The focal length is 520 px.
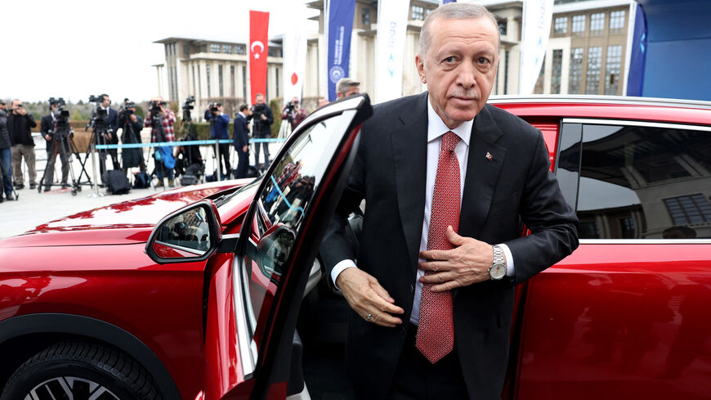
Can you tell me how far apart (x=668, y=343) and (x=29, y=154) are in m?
12.0

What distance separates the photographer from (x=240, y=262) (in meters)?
1.58

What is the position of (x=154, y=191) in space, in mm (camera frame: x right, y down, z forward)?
(-3947, -160, 10180)

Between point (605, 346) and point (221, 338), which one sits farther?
point (605, 346)

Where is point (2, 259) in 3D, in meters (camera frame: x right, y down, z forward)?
(-1.35, 0.23, 2.00)

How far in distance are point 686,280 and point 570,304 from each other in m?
0.38

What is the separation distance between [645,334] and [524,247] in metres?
0.69

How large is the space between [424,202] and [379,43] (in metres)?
11.5

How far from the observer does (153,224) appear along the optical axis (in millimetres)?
2227

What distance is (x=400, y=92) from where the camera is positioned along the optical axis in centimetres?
1255

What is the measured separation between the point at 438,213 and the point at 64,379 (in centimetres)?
151

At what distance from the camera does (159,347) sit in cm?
186

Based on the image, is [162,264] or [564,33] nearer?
[162,264]

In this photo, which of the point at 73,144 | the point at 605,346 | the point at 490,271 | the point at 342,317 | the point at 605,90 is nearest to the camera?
the point at 490,271

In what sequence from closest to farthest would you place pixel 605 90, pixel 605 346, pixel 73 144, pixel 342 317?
pixel 605 346 → pixel 342 317 → pixel 73 144 → pixel 605 90

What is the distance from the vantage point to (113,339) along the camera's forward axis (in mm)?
1837

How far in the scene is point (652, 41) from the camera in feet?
32.6

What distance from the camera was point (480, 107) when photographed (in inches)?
52.8

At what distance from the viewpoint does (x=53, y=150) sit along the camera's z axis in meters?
9.90

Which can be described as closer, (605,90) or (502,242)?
(502,242)

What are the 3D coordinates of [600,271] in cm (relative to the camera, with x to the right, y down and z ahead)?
(82, 24, 174)

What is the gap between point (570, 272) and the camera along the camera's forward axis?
1737 mm

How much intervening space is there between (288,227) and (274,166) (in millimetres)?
401
